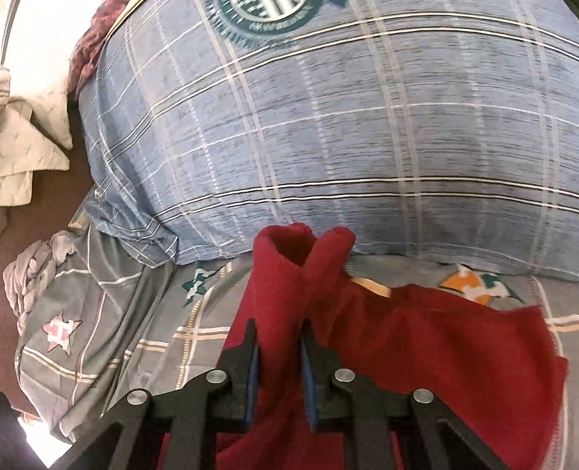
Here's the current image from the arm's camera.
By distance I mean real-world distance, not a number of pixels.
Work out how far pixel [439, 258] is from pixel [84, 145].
72.0 cm
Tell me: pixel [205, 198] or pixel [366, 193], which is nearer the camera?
pixel [366, 193]
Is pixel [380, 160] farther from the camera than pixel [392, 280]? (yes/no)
no
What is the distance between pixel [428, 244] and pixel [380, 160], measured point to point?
11.0 cm
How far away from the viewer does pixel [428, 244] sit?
26.3 cm
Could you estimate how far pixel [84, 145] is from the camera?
45.2 cm
